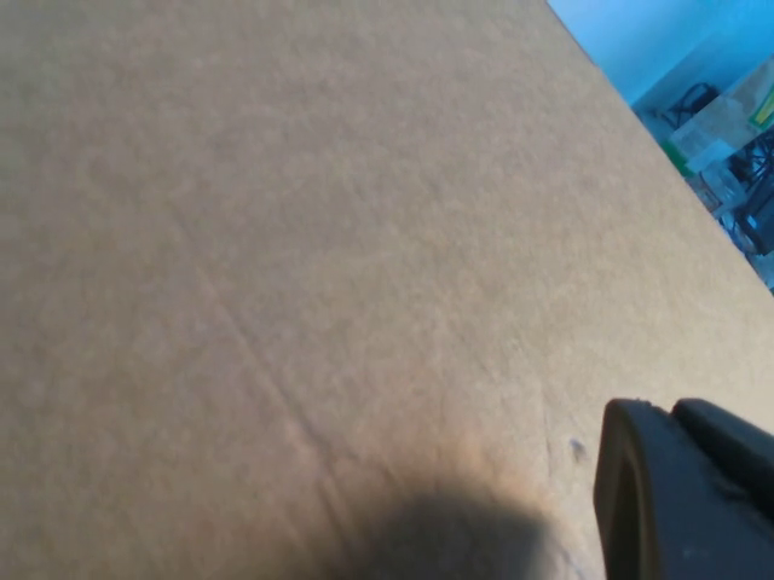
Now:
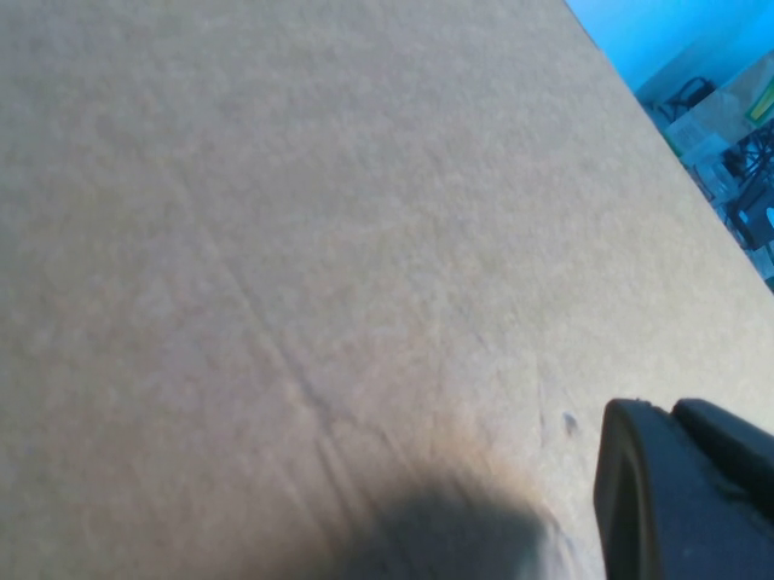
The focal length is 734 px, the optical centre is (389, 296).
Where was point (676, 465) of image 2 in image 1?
on the gripper
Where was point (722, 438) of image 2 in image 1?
on the gripper
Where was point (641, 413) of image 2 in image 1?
on the gripper
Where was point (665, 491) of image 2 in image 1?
on the gripper
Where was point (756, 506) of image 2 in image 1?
on the gripper
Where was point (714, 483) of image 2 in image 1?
on the gripper
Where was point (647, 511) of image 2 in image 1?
on the gripper
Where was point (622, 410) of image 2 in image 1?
on the gripper
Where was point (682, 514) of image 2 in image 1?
on the gripper
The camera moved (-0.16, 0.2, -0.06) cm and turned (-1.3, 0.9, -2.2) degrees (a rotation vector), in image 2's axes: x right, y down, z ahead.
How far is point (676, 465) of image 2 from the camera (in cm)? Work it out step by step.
Match in image 1: it moves with the camera, so can't triangulate
Estimated depth: about 9.2 cm
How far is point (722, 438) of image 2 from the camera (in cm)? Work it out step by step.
Match in image 1: it moves with the camera, so can't triangulate
Estimated depth: about 9.7 cm
